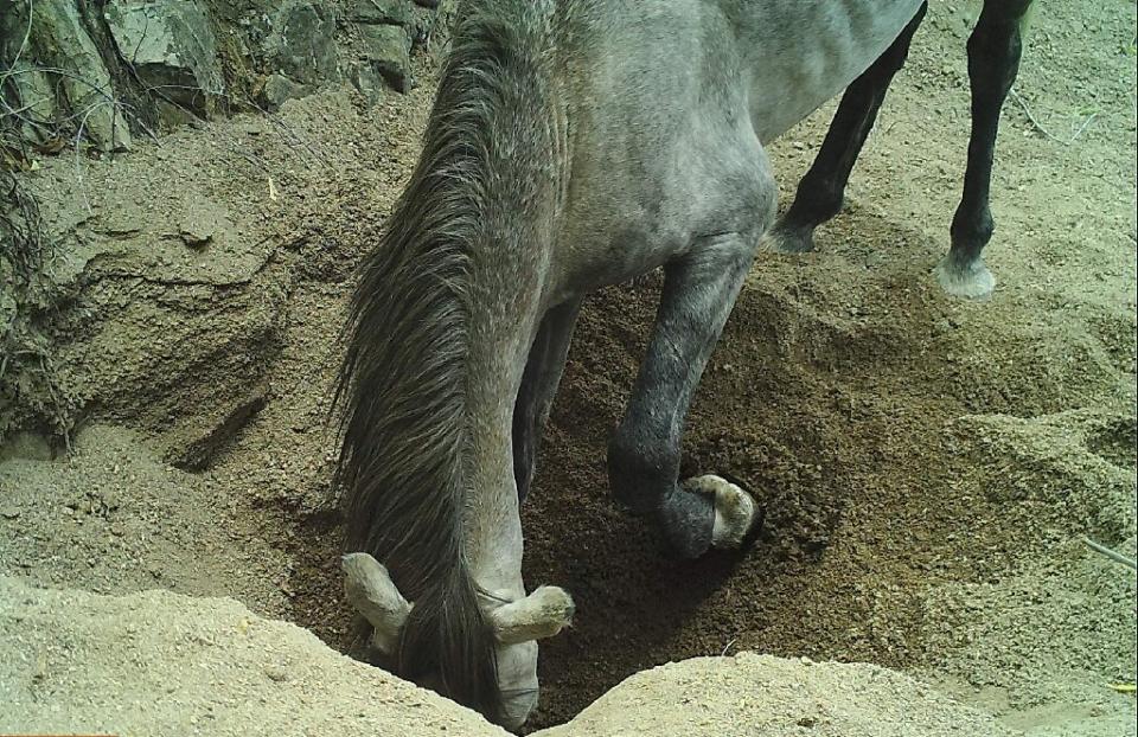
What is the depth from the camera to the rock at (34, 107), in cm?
286.3
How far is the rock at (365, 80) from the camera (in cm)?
388.5
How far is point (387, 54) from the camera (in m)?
3.955
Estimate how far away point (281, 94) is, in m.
3.629
